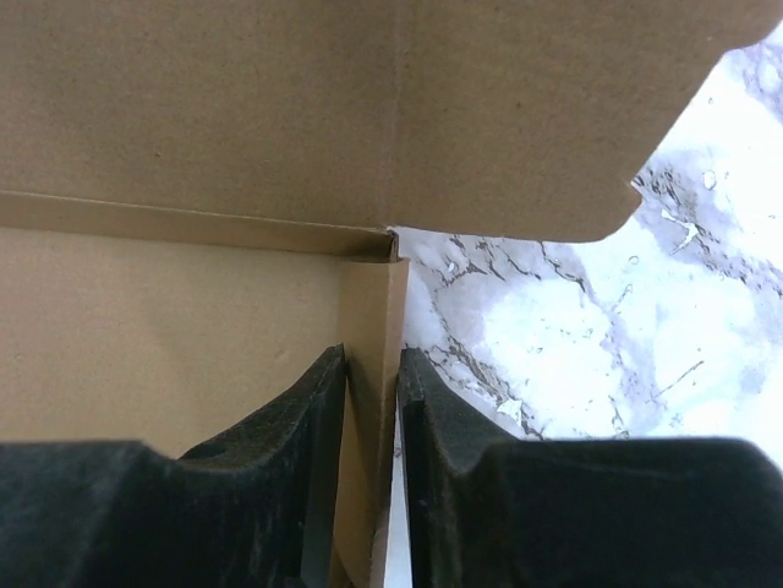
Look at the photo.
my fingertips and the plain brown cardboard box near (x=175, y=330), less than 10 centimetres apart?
Yes.
